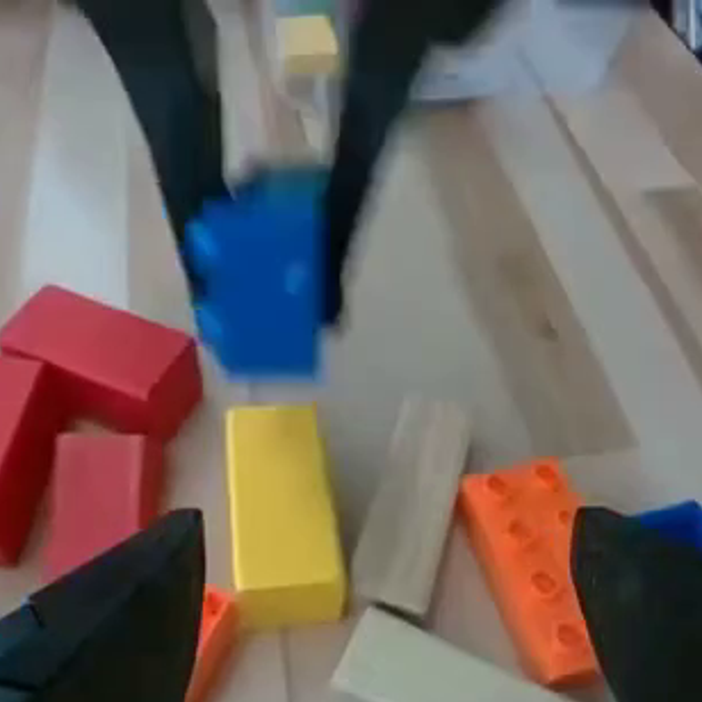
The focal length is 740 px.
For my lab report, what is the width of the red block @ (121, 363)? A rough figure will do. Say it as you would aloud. Four centimetres
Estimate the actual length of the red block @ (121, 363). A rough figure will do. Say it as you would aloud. Seven centimetres
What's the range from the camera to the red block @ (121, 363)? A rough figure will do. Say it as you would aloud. Twenty-four centimetres
